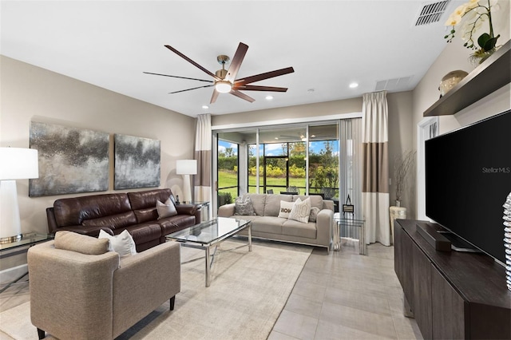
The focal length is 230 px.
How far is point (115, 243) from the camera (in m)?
1.93
